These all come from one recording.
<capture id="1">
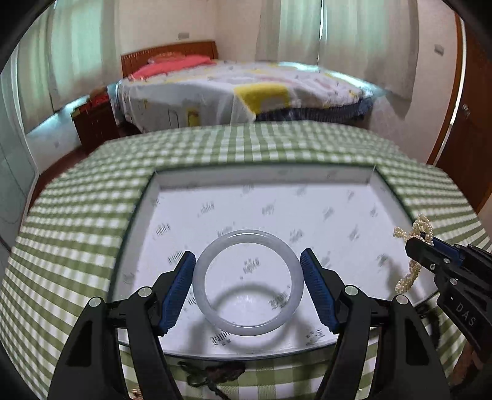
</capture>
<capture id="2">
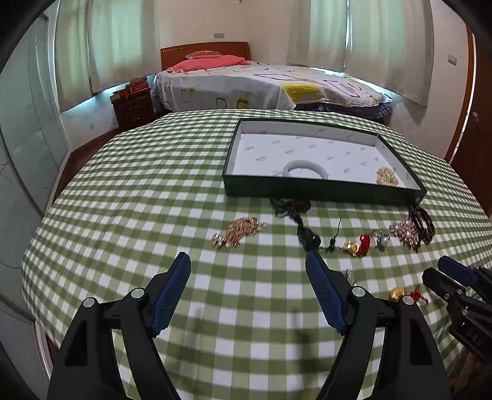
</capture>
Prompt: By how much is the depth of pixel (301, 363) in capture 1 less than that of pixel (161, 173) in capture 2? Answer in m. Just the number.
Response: 0.181

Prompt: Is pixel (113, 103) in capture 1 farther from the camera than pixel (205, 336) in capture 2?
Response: Yes.

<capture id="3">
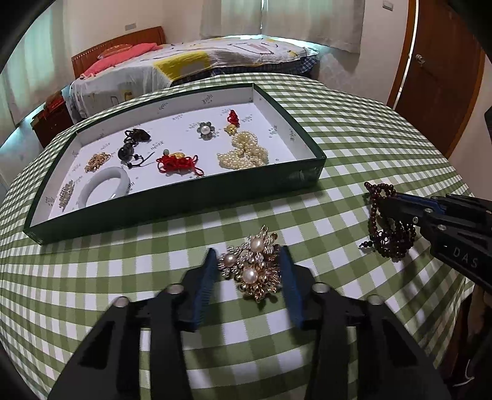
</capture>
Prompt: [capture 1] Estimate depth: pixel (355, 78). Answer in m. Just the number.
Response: 1.108

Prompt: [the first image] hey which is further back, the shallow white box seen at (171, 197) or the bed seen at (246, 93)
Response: bed

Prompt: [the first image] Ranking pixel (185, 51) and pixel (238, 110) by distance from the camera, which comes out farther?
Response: pixel (185, 51)

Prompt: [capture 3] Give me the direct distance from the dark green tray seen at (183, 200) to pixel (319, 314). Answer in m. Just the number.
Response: 0.116

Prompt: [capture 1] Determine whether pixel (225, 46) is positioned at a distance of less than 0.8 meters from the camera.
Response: No.

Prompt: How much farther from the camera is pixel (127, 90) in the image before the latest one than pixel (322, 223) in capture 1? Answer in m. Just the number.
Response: 1.217

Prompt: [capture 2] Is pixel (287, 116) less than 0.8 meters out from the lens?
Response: Yes.

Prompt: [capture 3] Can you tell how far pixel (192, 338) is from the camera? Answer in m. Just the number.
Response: 0.093

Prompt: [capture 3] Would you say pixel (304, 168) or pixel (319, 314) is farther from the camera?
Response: pixel (304, 168)

